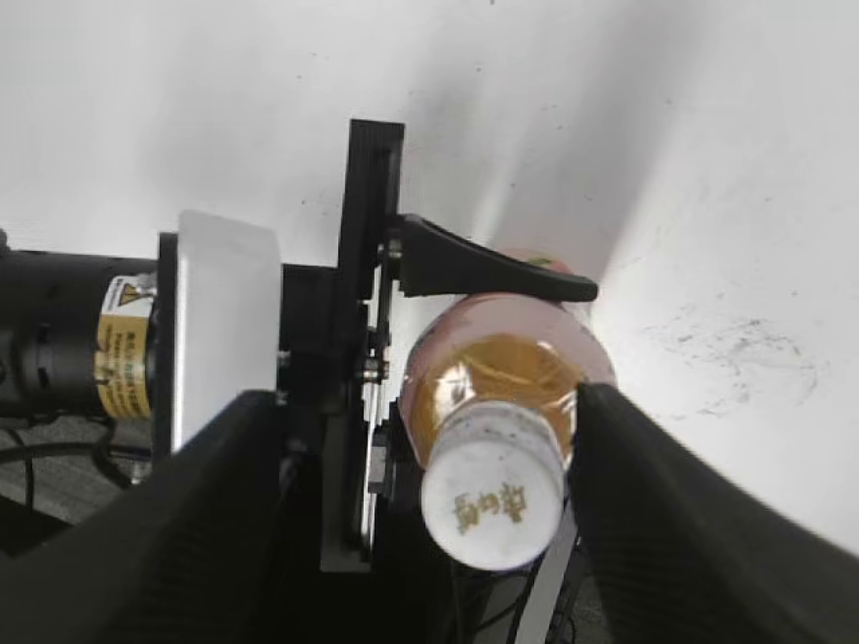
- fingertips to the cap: 1 inch.
